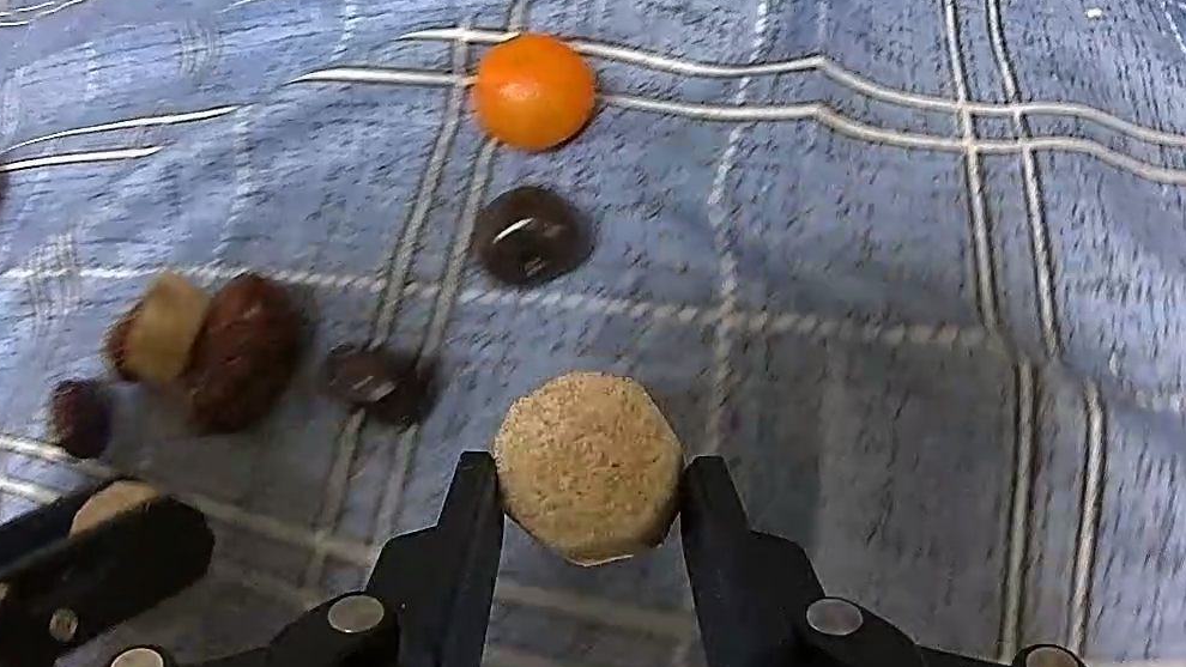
Operator: Sweeping a ruler's edge top-to-bottom across the picture, which object does it meet first, the orange at 532,85 or the dark round fruit at 532,237?
Robot: the orange
Operator: If your eyes travel down the frame, which of the orange at 532,85 or the dark round fruit at 532,237 is the final one they meet?
Robot: the dark round fruit
